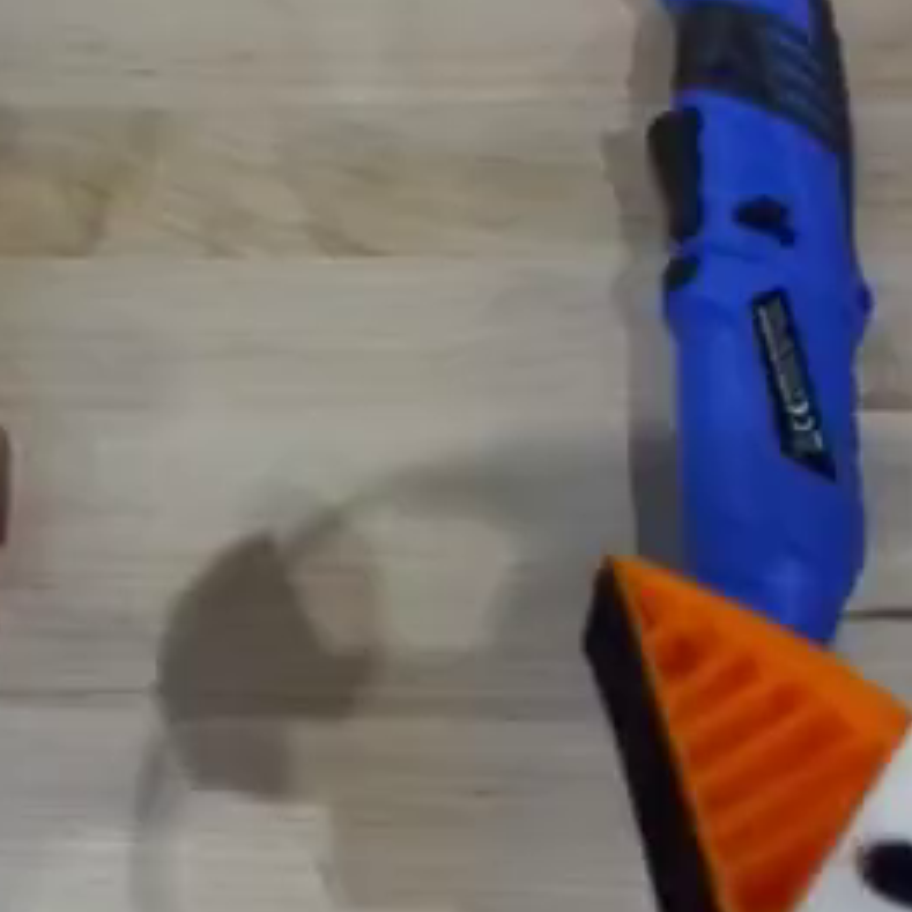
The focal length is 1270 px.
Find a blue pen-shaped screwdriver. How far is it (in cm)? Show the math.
Position in the image: (757, 261)
Opposite edges: (665, 294), (862, 277)
Size in the image = √((862 − 665)² + (294 − 277)²) = 198 px
Real size ≈ 5.1 cm
Distance from the camera = focal length × real size / size in the image = 1270 × 5.1 / 198 = 32.7 cm
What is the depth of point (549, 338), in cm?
37.7
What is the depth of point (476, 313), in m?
0.379
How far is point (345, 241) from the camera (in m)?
0.383
